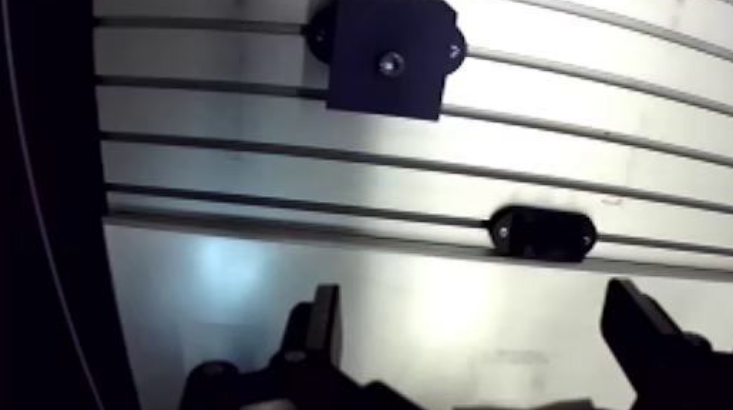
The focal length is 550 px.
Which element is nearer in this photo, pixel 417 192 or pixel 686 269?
pixel 417 192

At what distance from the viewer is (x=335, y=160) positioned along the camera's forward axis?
0.446 meters

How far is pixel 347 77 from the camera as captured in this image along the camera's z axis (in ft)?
1.117

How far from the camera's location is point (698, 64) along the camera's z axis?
39.7 centimetres

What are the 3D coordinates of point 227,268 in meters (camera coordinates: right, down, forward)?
(-0.126, 0.057, 0.482)

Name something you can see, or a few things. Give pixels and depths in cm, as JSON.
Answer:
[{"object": "block", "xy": [387, 53], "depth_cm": 33.0}]

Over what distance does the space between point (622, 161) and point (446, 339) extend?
0.796ft

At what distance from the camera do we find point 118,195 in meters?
0.459

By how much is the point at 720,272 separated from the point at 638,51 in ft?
0.920

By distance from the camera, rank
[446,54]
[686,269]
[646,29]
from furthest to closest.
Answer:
[686,269]
[646,29]
[446,54]

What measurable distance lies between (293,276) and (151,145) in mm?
172

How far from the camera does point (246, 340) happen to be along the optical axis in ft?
1.719

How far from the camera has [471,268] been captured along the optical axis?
487mm

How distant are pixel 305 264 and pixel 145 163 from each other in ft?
0.546

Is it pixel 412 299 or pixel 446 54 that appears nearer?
pixel 446 54

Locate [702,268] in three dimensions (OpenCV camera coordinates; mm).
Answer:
(359, 64, 503)

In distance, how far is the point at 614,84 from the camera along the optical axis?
0.413 m

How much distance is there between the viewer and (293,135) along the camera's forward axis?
0.435 meters
